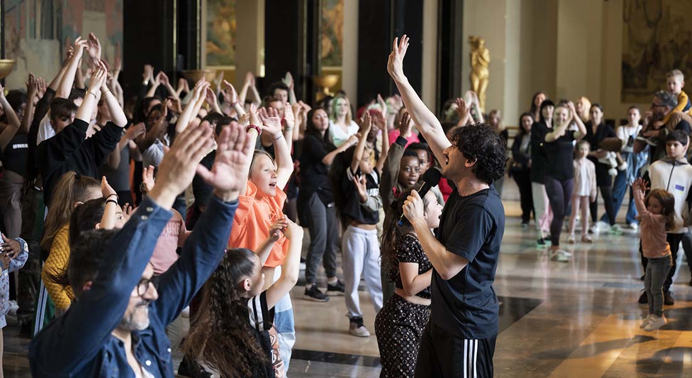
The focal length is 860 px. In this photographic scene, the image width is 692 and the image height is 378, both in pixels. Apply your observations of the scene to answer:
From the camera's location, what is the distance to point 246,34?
21922mm

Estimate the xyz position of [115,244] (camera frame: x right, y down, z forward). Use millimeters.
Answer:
(-558, 136, 2094)

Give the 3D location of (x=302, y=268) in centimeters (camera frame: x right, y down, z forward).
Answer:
(-48, 87, 952)

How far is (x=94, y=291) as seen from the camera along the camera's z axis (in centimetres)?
208

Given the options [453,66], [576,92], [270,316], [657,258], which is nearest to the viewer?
[270,316]

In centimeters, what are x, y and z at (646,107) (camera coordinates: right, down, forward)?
(891, -242, 2564)

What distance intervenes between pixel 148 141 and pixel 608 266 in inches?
219

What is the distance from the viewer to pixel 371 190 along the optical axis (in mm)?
6949

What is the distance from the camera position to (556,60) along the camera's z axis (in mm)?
26219

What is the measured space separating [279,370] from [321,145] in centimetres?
445

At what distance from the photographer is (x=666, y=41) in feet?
85.3

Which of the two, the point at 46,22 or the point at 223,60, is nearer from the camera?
the point at 46,22

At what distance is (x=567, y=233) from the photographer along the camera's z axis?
42.0 feet

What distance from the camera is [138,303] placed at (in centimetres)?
226

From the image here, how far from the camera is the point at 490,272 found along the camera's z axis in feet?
12.1

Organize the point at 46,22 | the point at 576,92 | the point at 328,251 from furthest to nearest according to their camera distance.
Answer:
the point at 576,92 → the point at 46,22 → the point at 328,251

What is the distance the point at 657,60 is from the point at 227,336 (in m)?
25.3

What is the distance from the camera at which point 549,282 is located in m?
9.11

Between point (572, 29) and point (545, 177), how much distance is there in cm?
1629

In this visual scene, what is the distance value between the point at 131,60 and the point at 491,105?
1239cm

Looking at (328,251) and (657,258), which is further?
(328,251)

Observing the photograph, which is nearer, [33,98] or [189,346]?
[189,346]

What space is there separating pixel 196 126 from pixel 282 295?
1697 mm
